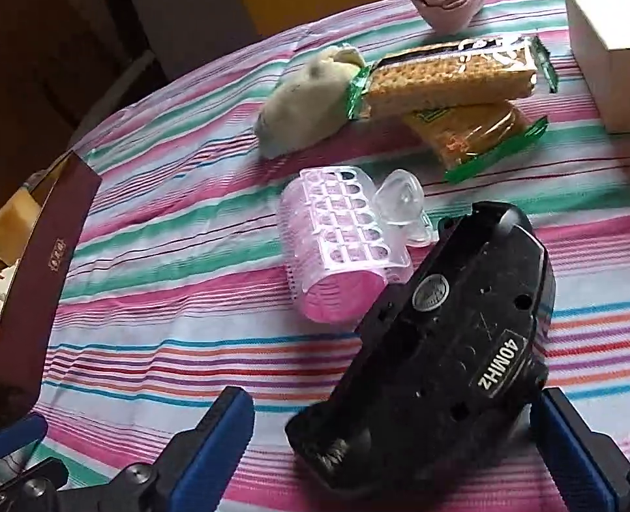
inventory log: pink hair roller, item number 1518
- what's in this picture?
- A striped cloth with a black plastic device, a pink hair roller, packaged snacks and a few other items on it, seen past a gripper's blue-padded fingers.
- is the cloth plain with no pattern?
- No, it has multicolored stripes.
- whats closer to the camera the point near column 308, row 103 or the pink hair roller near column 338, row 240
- the pink hair roller
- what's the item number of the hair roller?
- The hair roller's item number is 1518.
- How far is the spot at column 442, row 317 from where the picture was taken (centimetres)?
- around 11 centimeters
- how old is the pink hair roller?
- Can't tell from the photo.
